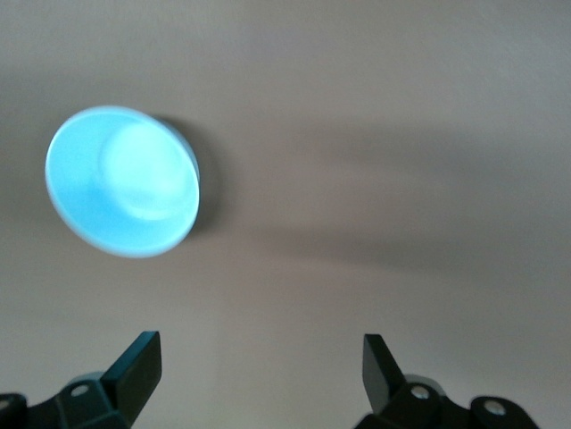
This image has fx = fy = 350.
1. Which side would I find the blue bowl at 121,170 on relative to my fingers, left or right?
Pretty sure it's left.
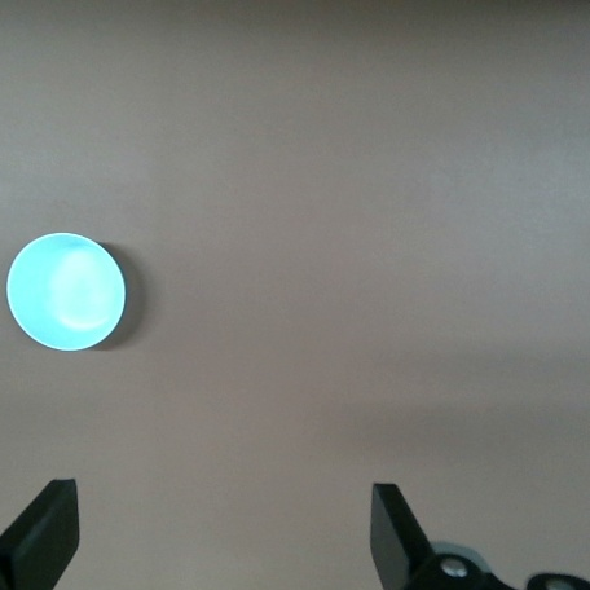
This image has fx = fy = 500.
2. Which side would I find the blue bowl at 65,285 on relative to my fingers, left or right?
Pretty sure it's left.
